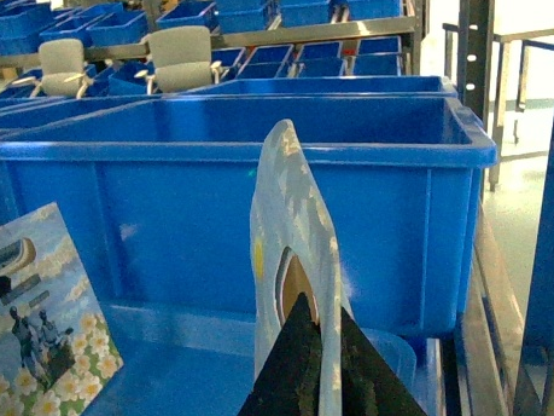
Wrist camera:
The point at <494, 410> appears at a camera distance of 13.1 inches.
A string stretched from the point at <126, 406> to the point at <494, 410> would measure 10.6 inches.
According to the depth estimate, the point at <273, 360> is 3.0 inches from the camera.
